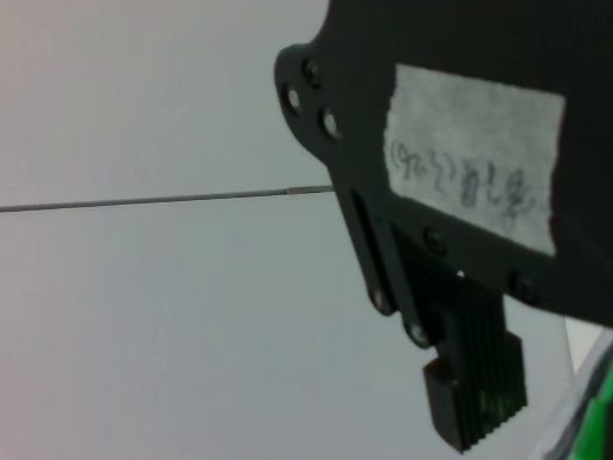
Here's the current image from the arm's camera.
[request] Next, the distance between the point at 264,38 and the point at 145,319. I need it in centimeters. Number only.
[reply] 19.9
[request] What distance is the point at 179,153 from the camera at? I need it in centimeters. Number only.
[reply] 45.1
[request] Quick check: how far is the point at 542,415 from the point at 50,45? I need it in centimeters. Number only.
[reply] 38.0
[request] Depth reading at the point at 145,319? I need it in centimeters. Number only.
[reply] 42.4
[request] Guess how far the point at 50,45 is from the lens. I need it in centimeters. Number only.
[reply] 46.0
